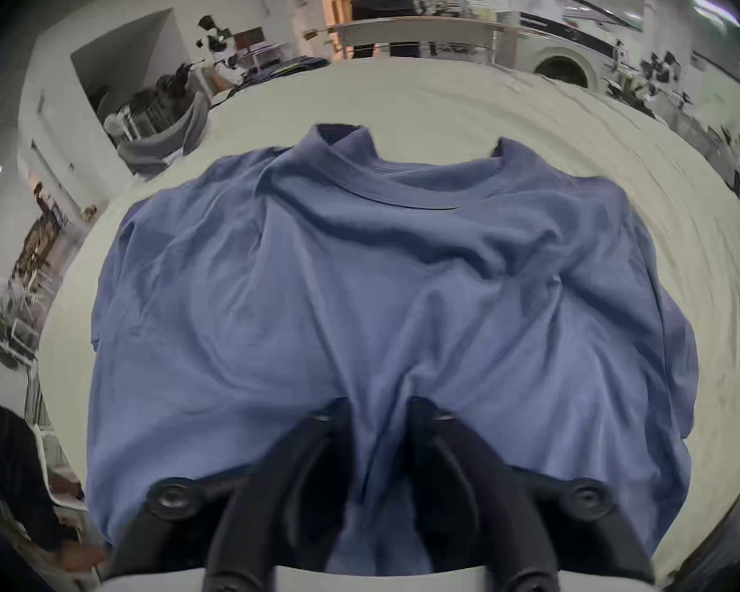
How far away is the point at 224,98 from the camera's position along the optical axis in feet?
7.039

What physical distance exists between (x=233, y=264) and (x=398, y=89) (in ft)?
1.237

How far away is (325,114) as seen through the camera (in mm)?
275

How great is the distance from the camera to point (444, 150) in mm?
200

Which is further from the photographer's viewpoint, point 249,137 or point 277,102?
point 277,102

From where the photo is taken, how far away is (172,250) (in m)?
0.141

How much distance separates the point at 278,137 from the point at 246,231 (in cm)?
19.2

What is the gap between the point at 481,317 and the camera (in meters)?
0.112

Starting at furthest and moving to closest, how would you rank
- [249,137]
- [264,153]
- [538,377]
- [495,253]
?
[249,137]
[264,153]
[495,253]
[538,377]

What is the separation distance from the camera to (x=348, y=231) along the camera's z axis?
0.450 ft

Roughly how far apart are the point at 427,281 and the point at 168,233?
0.654 feet

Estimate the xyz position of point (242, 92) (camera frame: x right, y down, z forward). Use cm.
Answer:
(-38.2, -59.4, 51.3)

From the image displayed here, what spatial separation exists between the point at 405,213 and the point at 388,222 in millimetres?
12

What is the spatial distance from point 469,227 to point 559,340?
77 millimetres

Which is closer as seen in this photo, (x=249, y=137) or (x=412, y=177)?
(x=412, y=177)

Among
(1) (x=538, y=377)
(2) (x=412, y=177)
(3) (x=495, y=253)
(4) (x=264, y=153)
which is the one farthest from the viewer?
(4) (x=264, y=153)

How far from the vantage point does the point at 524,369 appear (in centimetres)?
9.9

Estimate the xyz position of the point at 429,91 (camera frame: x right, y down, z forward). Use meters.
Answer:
(0.091, -0.315, 0.296)

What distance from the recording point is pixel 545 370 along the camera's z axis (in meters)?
0.097

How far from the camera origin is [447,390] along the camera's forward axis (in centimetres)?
10.0

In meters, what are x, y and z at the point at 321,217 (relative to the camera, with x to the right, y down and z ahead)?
(-0.028, -0.045, 0.139)

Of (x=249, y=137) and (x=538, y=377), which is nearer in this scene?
(x=538, y=377)

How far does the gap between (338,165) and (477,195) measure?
0.091 meters
